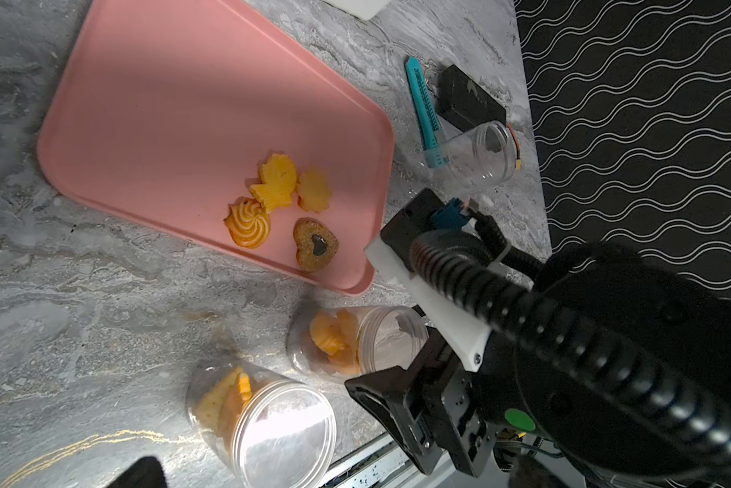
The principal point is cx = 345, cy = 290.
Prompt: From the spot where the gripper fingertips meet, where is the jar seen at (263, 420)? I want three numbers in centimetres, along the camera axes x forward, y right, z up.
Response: [10.4, -4.2, -2.4]

